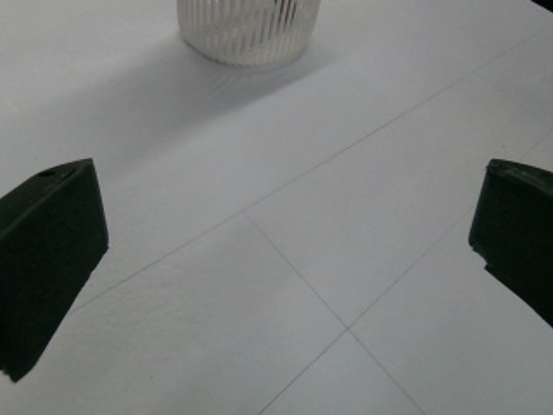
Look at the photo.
Does the camera see the point at (391, 225) from a shorter distance than the point at (381, 44)? Return a boolean. True
Please tell me the depth of the point at (424, 348) as seen from the camera. Reply in plain English. Estimated at 21.0 centimetres.
Order the point at (512, 106) and the point at (187, 187) by distance to the camera: which is closest? Reply in plain English. The point at (187, 187) is in front.
The point at (108, 310) — depth? Reply in plain English. Looks like 18.5 centimetres.
Distance of the point at (206, 154) from the lens? Reply in plain English. The camera is 25.6 centimetres from the point at (206, 154).
How much is the distance from the point at (391, 225) to the point at (108, 310)? Reply in plain English. The distance is about 18.0 centimetres.
